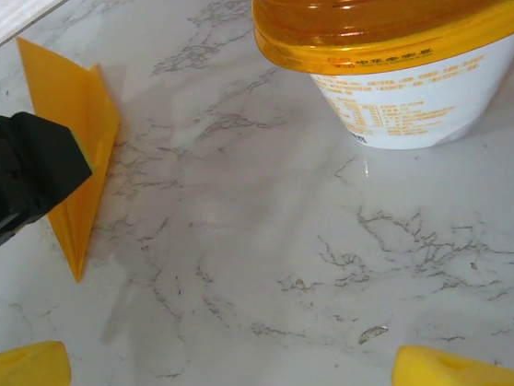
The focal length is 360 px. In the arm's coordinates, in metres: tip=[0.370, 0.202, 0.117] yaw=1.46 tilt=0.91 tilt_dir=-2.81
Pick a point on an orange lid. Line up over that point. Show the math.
Orange lid: pixel (396, 64)
Going straight down, the gripper lands at: (332, 362)
Error right in the image ≈ 0.050 m
Error up in the image ≈ 0.083 m
Image right, in the arm's axes = (cos(yaw), sin(yaw)) = (cos(1.46), sin(1.46)) = (0.111, 0.994)
Image up, in the arm's axes = (-sin(yaw), cos(yaw)) = (-0.994, 0.111)
Move = error right × image right + error up × image up = 0.050 × (0.111, 0.994) + 0.083 × (-0.994, 0.111) = (-0.077, 0.059) m
Goal = tip + move = (0.370, 0.202) + (-0.077, 0.059) = (0.293, 0.261) m
Distance to move = √((-0.077)² + 0.059²) = 0.097 m
Lined up before the move (within 0.02 m)? 0.097 ≥ 0.02, so no
